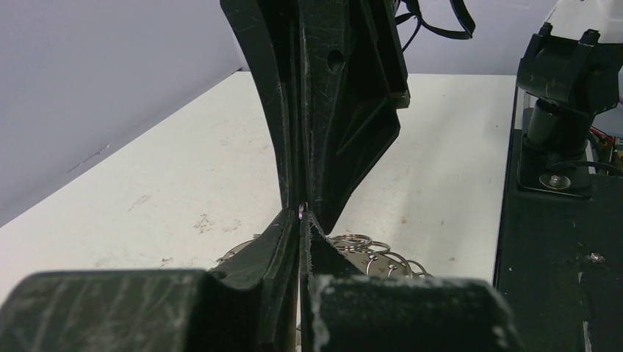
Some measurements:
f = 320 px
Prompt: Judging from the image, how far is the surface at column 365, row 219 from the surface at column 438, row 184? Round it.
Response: About 11 cm.

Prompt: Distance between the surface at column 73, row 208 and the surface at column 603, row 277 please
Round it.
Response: About 70 cm.

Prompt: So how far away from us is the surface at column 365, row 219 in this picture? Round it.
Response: About 39 cm.

